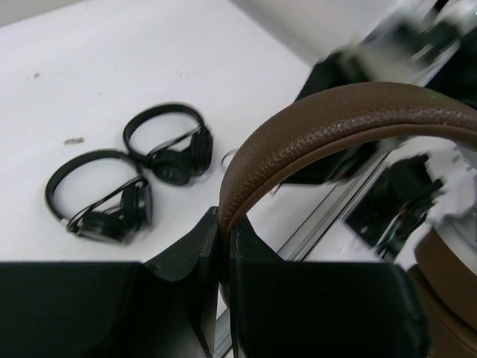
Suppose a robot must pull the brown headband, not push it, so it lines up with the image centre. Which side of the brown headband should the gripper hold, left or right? Left
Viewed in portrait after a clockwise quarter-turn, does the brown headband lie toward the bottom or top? Bottom
